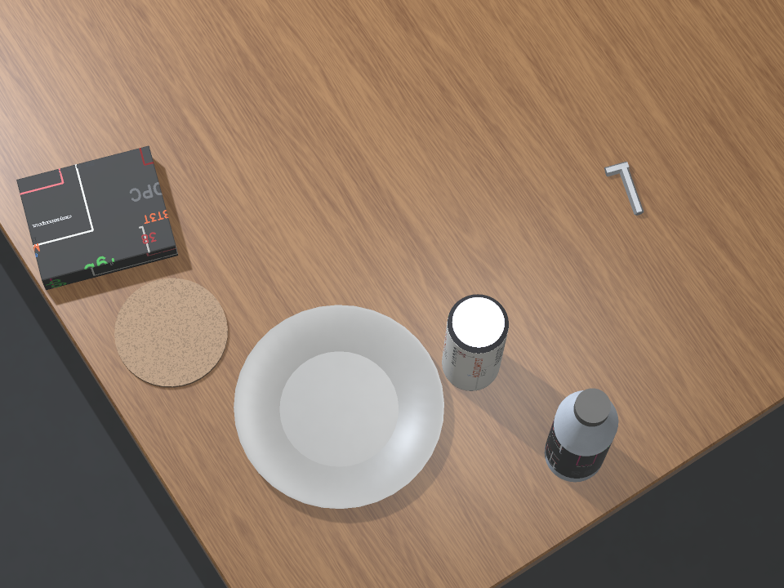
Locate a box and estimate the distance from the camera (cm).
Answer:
[96, 217], 212.3 cm

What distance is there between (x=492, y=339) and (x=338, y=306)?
190 mm

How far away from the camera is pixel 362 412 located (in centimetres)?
210.0

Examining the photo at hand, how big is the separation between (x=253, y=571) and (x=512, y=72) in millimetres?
535

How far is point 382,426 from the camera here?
6.878 ft

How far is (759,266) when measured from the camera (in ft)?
7.061

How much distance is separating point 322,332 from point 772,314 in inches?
16.37

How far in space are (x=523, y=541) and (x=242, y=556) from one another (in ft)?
0.823

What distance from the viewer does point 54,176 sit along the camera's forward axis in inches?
84.03

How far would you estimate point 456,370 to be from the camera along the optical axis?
6.753 feet

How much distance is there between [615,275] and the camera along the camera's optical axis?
214.7 cm

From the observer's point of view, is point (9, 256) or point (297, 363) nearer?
point (297, 363)

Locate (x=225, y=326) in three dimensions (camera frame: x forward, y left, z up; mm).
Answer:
(2122, 152, -30)

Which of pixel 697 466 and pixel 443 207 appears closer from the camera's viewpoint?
pixel 443 207

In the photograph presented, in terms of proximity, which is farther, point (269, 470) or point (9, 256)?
point (9, 256)

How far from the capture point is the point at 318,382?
2108 millimetres

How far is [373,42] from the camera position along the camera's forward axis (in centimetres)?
221.3

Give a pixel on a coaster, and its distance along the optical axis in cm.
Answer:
[171,332], 211.9 cm

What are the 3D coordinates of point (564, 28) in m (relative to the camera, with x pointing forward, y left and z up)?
(2.220, -0.165, 0.254)
